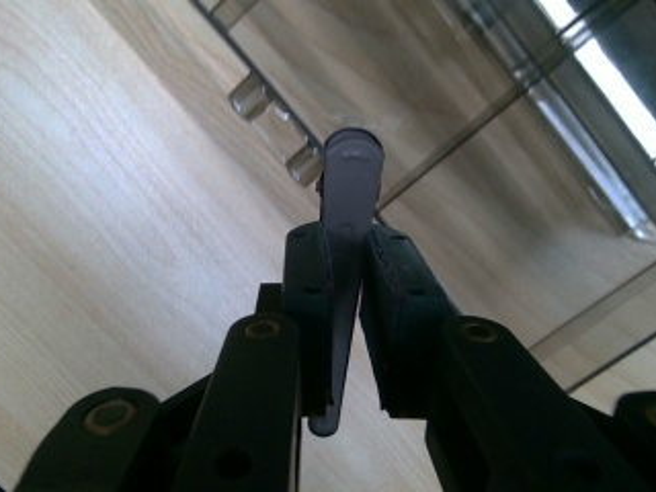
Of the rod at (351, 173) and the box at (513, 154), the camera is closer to the rod.
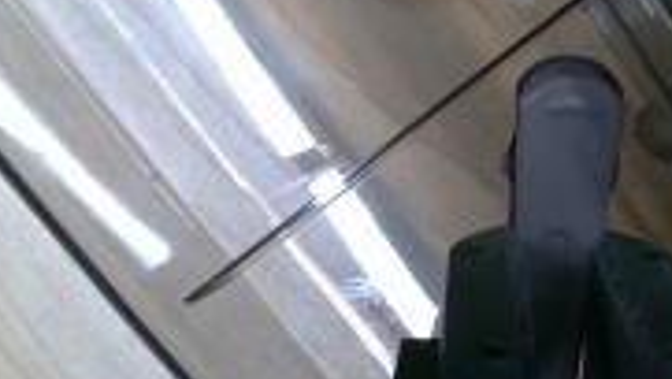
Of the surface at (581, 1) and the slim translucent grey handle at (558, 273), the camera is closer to the slim translucent grey handle at (558, 273).
